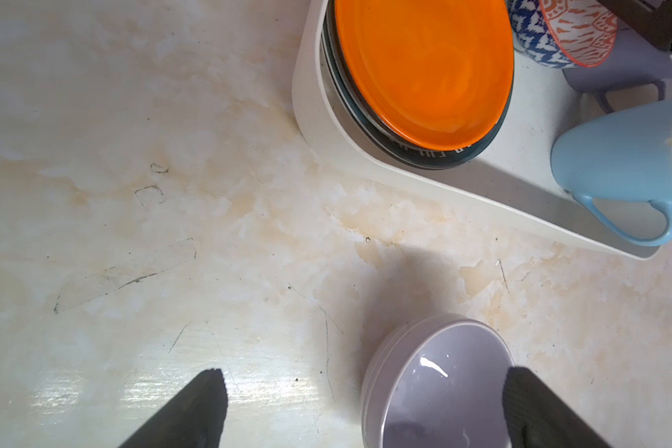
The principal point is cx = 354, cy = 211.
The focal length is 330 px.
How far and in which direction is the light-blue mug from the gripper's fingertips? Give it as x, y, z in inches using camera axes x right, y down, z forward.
(9.1, -3.5, 6.9)
